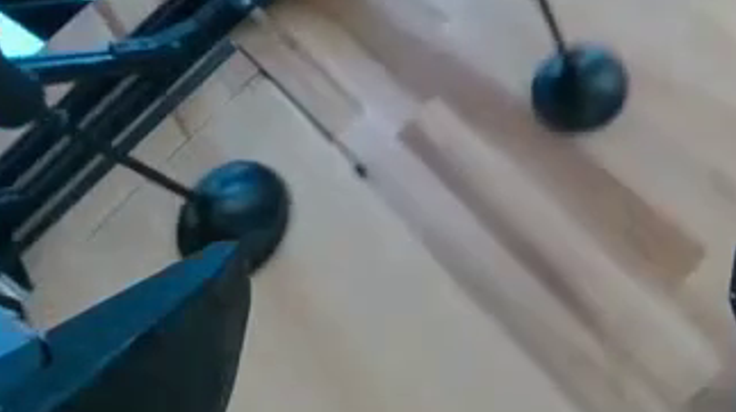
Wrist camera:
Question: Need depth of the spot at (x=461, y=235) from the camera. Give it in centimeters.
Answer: I'd estimate 52.4 cm.

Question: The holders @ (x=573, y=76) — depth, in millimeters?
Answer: 508 mm or so.

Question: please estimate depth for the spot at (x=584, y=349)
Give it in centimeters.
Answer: 45.9 cm.

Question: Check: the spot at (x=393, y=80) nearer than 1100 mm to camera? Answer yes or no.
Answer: Yes

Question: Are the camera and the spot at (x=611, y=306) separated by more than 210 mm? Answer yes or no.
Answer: Yes

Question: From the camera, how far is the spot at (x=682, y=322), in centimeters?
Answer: Depth: 43.8 cm.

